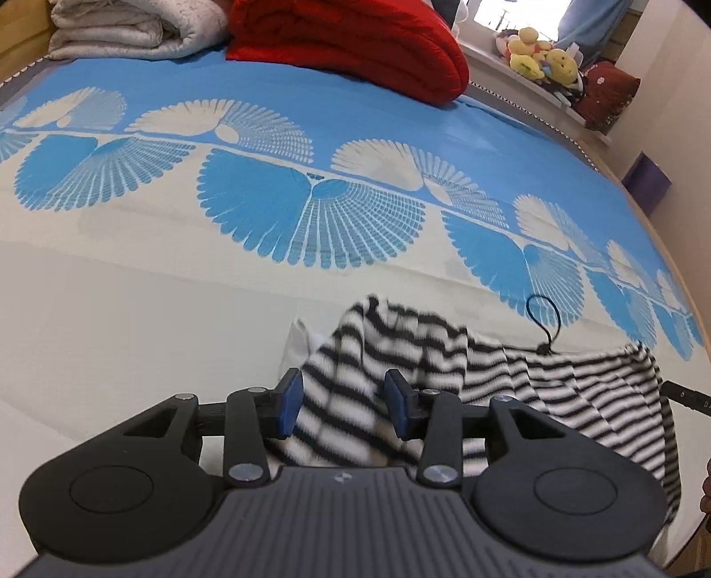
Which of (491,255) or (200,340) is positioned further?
(491,255)

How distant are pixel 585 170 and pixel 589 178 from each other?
0.066m

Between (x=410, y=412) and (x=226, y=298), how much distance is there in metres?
0.179

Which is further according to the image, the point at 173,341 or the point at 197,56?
the point at 197,56

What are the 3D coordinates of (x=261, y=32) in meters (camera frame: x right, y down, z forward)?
(-0.170, -0.538, 0.496)

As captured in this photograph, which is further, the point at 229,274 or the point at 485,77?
the point at 485,77

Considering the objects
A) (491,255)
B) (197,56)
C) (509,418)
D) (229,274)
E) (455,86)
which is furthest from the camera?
(455,86)

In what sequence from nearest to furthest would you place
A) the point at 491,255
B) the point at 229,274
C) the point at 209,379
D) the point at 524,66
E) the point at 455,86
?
the point at 209,379
the point at 229,274
the point at 491,255
the point at 455,86
the point at 524,66

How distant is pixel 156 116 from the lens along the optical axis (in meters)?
0.349

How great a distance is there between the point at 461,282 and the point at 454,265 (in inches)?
0.96

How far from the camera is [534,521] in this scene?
0.041 metres

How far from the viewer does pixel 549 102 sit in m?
0.985

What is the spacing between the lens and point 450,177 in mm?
451

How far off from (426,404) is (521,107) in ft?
4.568

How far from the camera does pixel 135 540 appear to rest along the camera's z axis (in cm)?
3.5

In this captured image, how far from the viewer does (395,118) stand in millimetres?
525

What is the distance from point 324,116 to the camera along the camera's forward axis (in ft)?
1.489

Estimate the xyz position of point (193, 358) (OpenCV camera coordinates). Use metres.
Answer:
(-0.101, 0.041, 0.202)

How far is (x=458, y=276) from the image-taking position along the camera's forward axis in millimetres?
323

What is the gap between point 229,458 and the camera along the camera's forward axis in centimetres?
6.3

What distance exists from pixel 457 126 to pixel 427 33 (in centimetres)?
21.5

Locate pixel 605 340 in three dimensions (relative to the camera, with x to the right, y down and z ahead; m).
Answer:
(0.360, 0.062, 0.349)

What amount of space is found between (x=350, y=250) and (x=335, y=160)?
15.1cm
